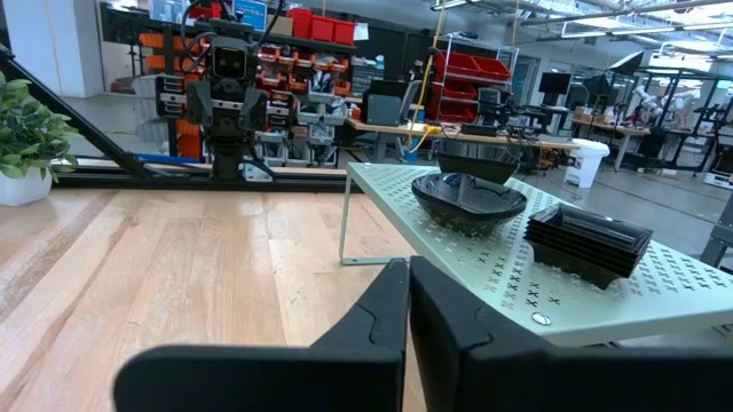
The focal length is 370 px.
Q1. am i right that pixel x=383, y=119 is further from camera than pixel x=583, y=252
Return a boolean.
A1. True

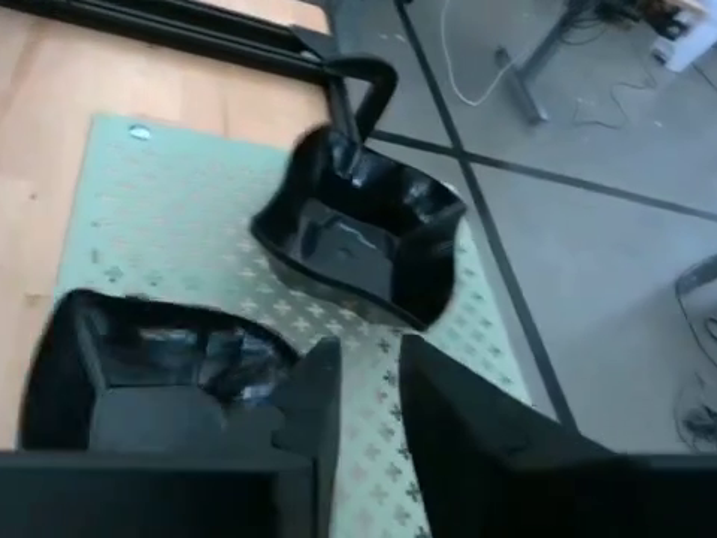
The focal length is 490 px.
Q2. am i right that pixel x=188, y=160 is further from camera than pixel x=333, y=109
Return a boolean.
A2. False

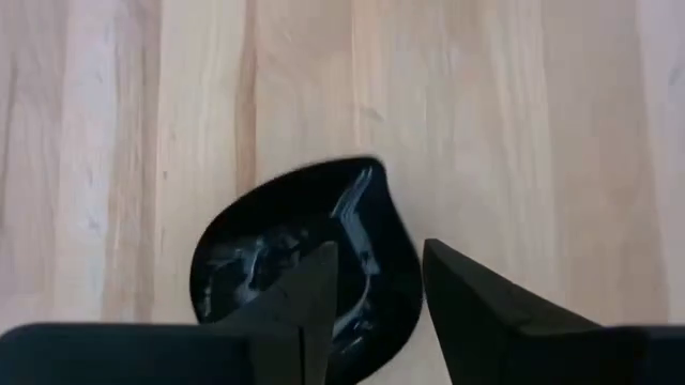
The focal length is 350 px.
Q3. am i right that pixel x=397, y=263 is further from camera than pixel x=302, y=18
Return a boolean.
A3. False

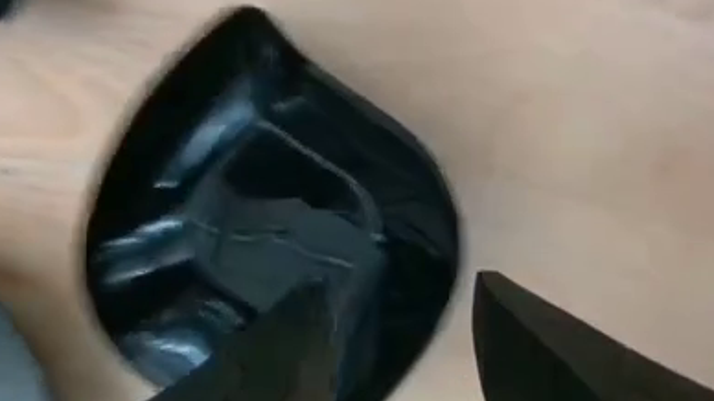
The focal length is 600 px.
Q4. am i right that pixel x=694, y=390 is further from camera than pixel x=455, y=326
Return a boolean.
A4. False

